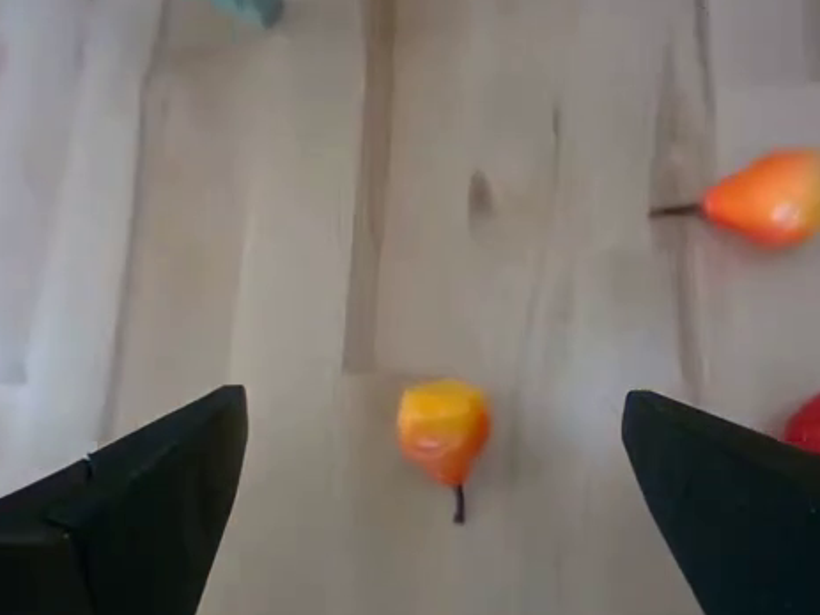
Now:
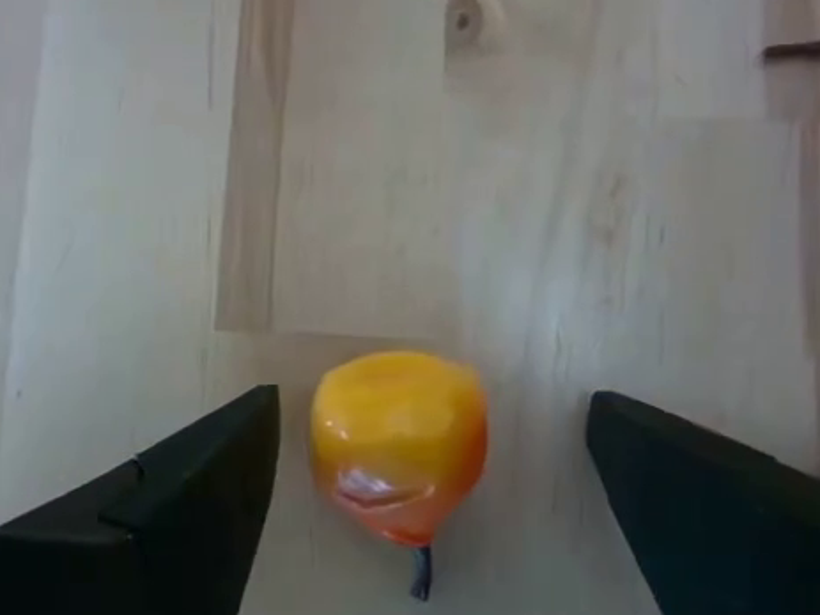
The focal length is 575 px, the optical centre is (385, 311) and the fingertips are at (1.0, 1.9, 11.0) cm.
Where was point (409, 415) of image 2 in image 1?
[449, 407]
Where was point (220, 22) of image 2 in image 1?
[345, 200]
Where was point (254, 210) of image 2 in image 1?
[363, 305]
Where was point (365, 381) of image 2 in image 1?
[428, 393]
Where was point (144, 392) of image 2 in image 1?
[301, 408]
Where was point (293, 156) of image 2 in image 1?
[385, 275]
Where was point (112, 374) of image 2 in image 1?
[283, 399]
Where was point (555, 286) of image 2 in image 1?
[533, 345]
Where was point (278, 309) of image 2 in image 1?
[378, 360]
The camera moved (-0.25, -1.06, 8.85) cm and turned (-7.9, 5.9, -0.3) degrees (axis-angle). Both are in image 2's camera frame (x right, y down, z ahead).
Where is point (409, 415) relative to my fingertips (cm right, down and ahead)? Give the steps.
Same point in image 1: (449, 407)
Lens distortion: small
Corrected for the turn = (449, 407) rotated by (7.9, -5.9, 0.3) degrees = (389, 327)
Shift in y = 327 - 415 = -88 px
Pixels from centre = 327 - 311 = 16 px
Depth = (focal length * move down - pixels from centre * move ahead) / shift = (575 * (-1.06) - 16 * 8.85) / (-88) = (-609.5 - 141.6) / (-88) = -751.1 / (-88) = 8.5 cm
Right of the camera = (x - centre x) * depth / focal length = (409 - 385) * 8.5 / 575 = 0.4 cm
Down from the camera = (y - centre y) * depth / focal length = (415 - 311) * 8.5 / 575 = 1.5 cm
Offset = (right, down, depth) - fingertips = (0.4, 1.5, 8.5) - (1.0, 1.9, 11.0) = (-0.6, -0.4, -2.5) cm
Between the fingers? maybe
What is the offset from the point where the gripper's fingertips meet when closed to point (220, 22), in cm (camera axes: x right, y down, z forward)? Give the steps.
Same point in image 1: (345, 200)
Lens distortion: small
Corrected for the turn = (345, 200) rotated by (7.9, -5.9, 0.3) degrees = (283, 112)
Shift in y = 112 - 22 = 90 px
Pixels from centre = 112 - 311 = -199 px
Depth = (focal length * move down - pixels from centre * move ahead) / shift = (575 * (-1.06) - (-199) * 8.85) / 90 = (-609.5 - (-1761.15)) / 90 = 1151.65 / 90 = 12.8 cm
Right of the camera = (x - centre x) * depth / focal length = (220 - 385) * 12.8 / 575 = -3.7 cm
Down from the camera = (y - centre y) * depth / focal length = (22 - 311) * 12.8 / 575 = -6.4 cm
Offset = (right, down, depth) - fingertips = (-3.7, -6.4, 12.8) - (1.0, 1.9, 11.0) = (-4.7, -8.3, 1.8) cm
Between the fingers? no
